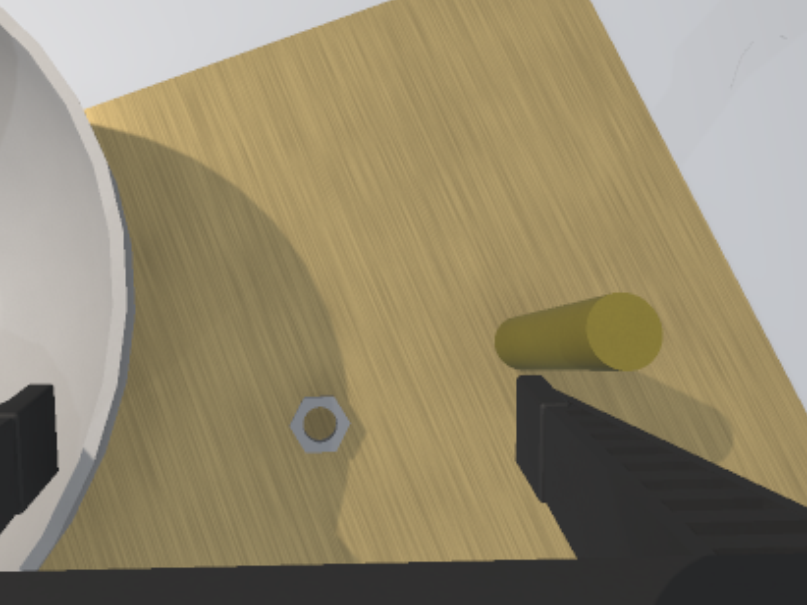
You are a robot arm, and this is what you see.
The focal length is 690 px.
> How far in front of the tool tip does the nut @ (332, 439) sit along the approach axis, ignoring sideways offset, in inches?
About 2.3 inches.
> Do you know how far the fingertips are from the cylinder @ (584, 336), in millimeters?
About 68 millimeters.
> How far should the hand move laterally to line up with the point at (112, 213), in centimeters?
3.8 centimeters left.
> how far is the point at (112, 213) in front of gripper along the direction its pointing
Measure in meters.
About 0.007 meters.
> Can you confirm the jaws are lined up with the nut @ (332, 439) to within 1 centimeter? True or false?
False.
